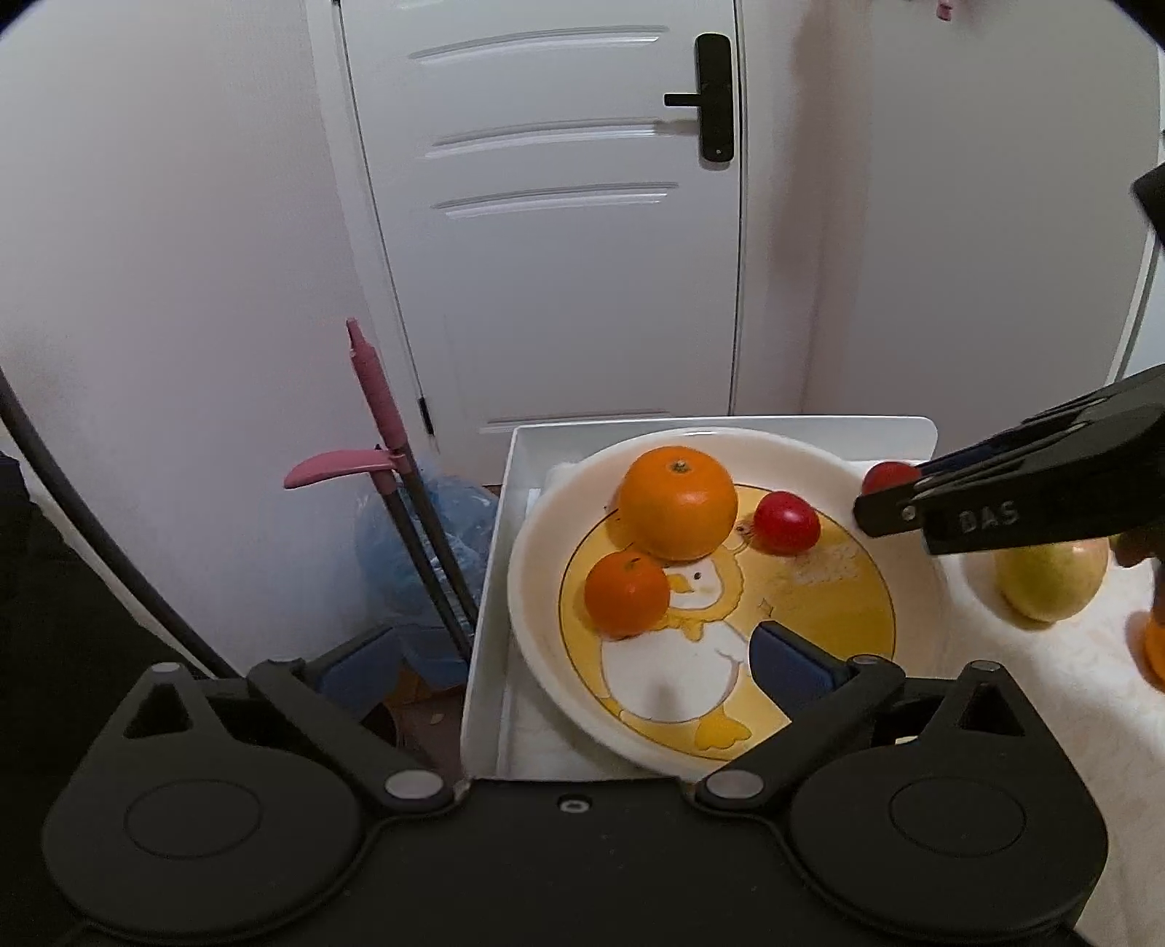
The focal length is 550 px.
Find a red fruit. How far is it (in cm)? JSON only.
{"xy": [787, 521], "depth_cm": 25.6}
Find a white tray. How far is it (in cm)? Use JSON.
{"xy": [485, 627], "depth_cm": 20.7}
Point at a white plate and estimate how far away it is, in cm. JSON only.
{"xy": [543, 525], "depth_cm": 25.7}
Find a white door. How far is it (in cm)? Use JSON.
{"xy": [569, 219], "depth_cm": 100.8}
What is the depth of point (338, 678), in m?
0.107
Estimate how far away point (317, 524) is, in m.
0.911
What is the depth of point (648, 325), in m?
1.173
